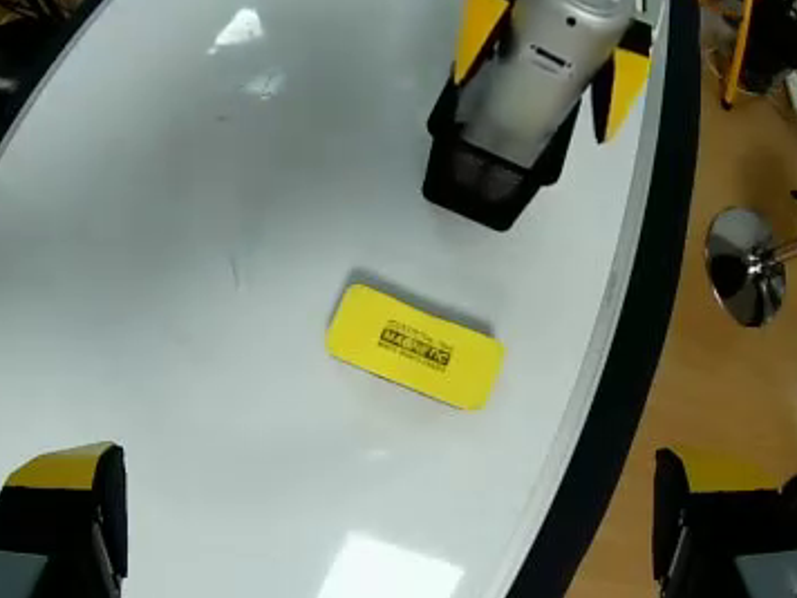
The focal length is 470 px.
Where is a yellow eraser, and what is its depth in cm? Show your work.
Position in the image: (446, 361)
Endpoints: (336, 316), (493, 381)
Span in pixels = √((493 - 336)² + (381 - 316)²) = 170 px
Real span ≈ 10.8 cm
Distance from the camera = focal length · real span / span in pixels = 470 · 10.8 / 170 = 29.9 cm
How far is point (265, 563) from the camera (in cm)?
27.0
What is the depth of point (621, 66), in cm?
19.1
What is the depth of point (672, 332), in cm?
109.8
